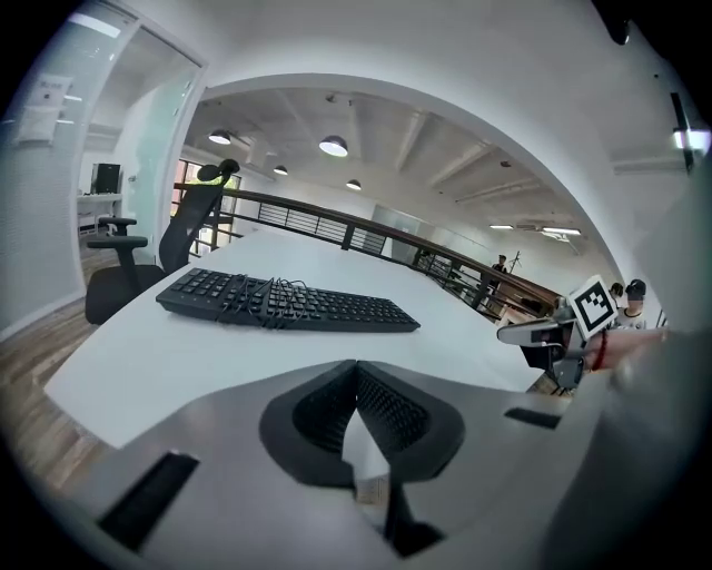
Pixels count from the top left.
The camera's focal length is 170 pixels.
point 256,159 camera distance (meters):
3.67
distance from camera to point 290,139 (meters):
3.92
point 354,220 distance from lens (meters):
1.22
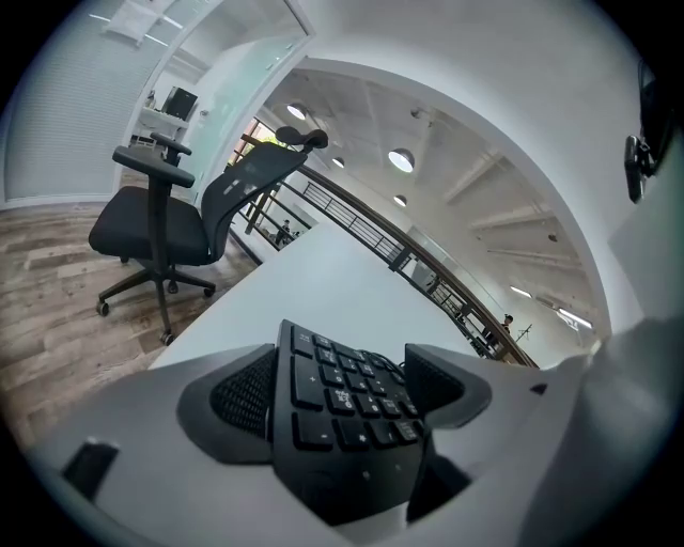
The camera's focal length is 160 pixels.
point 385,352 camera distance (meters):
0.20
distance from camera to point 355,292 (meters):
0.32
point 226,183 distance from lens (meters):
0.64
